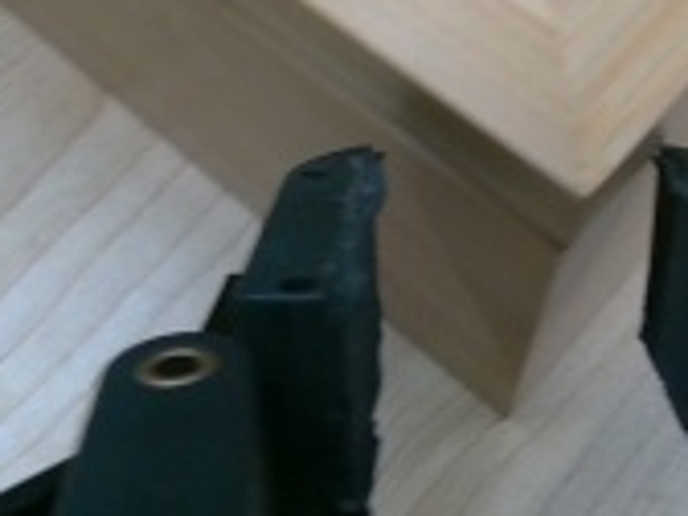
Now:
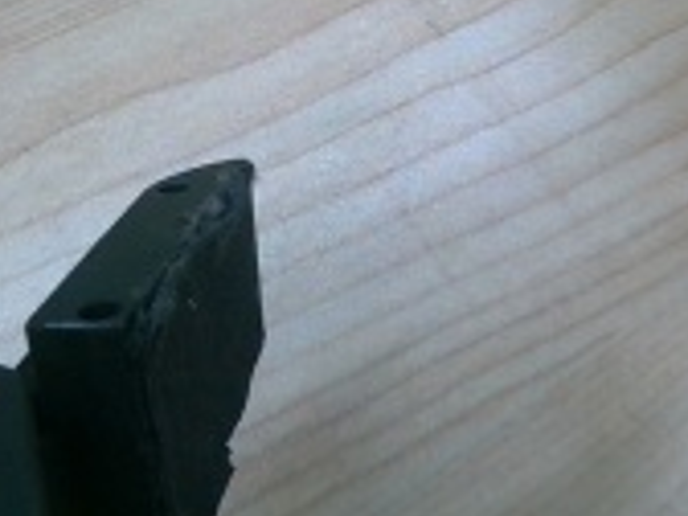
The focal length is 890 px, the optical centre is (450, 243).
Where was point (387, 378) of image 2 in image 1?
out of view
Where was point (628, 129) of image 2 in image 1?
hidden
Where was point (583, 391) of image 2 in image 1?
out of view
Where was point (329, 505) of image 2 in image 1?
out of view
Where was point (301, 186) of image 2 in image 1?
out of view
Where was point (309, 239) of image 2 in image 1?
out of view
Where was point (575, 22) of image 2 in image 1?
[56, 301]
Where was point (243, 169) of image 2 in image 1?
on the gripper
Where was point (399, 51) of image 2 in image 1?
out of view
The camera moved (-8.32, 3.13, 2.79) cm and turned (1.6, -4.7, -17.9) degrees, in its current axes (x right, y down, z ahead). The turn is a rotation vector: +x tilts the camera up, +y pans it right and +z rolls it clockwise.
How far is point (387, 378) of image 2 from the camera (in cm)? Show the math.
Match in image 1: out of view, so can't triangulate
Depth by eye ≈ 12.1 cm
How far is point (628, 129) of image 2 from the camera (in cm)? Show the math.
Match in image 1: hidden, so can't triangulate
Depth by eye ≈ 14.0 cm
